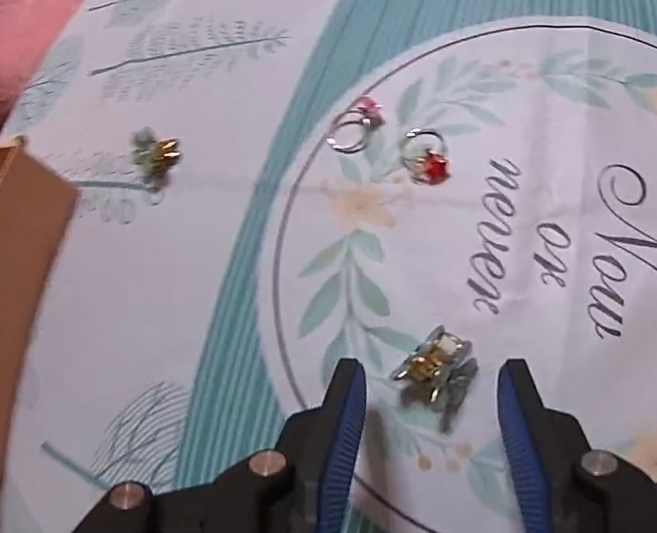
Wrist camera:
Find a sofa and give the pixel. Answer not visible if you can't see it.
not visible
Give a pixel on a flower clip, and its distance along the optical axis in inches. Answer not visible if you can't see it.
<156, 152>, 8.0 inches
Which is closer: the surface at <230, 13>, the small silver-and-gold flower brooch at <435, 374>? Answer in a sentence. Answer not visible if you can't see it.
From the camera's viewpoint, the closer of the surface at <230, 13> and the small silver-and-gold flower brooch at <435, 374> is the small silver-and-gold flower brooch at <435, 374>.
